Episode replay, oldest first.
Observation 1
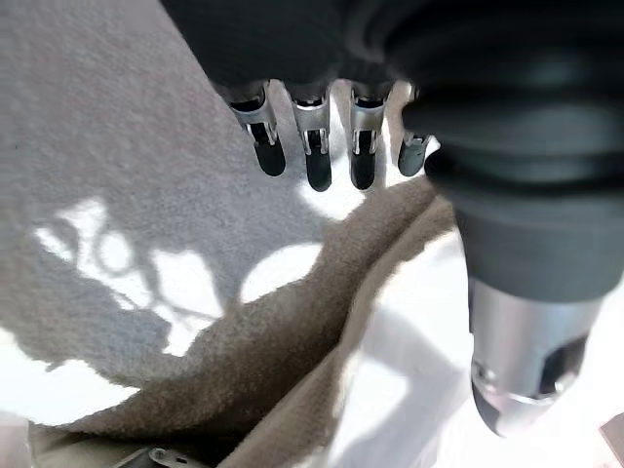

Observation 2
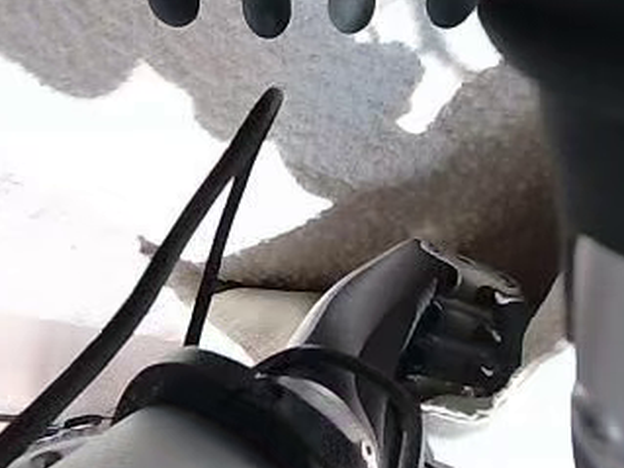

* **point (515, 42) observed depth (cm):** 6.6
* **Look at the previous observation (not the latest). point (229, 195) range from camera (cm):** 20.8
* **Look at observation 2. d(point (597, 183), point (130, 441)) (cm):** 10.0
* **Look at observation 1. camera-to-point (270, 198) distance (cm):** 21.2
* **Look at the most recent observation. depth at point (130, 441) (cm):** 12.6
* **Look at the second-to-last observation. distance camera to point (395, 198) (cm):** 22.1
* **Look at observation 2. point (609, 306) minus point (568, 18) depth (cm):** 2.7
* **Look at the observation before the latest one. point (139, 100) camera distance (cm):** 18.7
